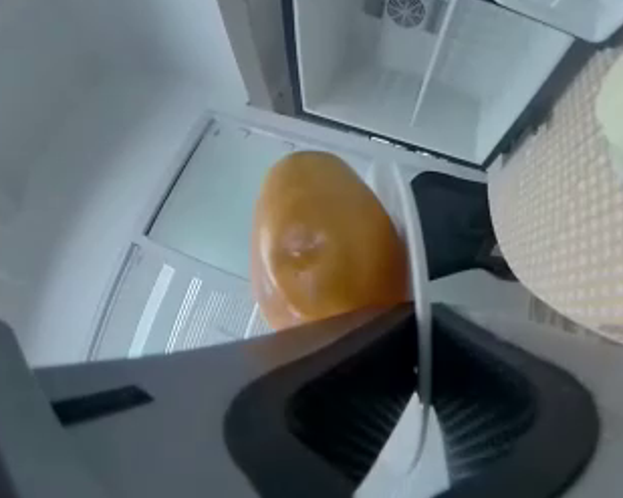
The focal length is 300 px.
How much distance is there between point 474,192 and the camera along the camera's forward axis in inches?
39.71

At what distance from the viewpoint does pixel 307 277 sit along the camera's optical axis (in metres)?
0.12

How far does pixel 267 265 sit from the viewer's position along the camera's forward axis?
0.432ft

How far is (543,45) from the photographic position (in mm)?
291

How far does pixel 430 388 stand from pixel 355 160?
181.4 centimetres

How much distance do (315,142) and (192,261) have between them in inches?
38.98

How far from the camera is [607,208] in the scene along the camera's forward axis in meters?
0.22

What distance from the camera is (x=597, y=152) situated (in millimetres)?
237

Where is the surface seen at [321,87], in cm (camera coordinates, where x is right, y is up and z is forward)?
(0.5, 34.8, 62.0)

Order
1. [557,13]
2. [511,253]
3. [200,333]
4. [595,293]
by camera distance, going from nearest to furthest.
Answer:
[557,13], [595,293], [511,253], [200,333]

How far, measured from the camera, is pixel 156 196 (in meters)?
1.89

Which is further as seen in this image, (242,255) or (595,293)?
(242,255)

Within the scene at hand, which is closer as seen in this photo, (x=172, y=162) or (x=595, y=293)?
(x=595, y=293)

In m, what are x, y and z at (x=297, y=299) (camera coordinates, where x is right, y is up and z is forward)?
(-0.006, -0.020, 0.128)

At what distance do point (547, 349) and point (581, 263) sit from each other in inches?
12.34

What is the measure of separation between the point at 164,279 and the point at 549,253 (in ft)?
6.10

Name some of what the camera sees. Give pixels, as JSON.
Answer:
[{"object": "fridge", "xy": [424, 69]}]

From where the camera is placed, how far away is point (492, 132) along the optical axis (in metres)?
0.49
